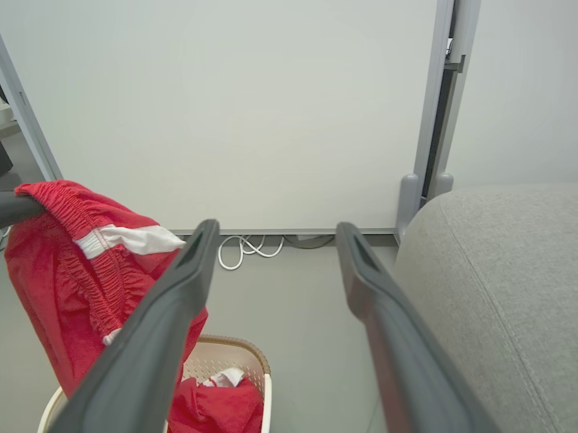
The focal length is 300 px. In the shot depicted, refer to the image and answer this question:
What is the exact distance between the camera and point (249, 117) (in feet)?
2.205

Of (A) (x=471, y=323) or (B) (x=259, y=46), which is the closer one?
(A) (x=471, y=323)

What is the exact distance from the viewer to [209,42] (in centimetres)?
59.4

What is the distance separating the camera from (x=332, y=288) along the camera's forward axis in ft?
2.421

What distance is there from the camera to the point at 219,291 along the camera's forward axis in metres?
0.747

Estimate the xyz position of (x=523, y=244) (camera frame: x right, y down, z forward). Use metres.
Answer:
(0.244, 0.029, 0.307)

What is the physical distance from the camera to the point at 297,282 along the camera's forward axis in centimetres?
76.6

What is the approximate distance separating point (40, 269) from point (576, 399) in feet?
1.247

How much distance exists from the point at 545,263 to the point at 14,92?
105.8 centimetres

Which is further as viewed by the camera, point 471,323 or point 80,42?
point 80,42

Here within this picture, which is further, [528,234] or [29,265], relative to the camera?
[528,234]

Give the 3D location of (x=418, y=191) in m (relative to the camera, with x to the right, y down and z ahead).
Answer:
(0.321, -0.063, 0.741)

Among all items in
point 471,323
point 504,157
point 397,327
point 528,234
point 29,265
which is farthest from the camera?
point 504,157

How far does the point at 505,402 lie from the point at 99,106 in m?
0.875

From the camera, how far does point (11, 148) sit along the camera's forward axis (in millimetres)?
2011

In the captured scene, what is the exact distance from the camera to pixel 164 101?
66.4 centimetres

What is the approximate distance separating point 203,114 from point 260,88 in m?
0.150

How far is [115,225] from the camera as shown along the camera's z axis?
0.219 metres

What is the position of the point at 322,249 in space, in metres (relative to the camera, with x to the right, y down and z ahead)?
(0.096, 0.098, 0.870)

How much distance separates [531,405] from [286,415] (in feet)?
1.329

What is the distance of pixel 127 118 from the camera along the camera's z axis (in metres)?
0.693

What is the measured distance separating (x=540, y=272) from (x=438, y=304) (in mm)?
101

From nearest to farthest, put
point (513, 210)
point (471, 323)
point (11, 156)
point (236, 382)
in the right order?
point (471, 323) < point (513, 210) < point (236, 382) < point (11, 156)
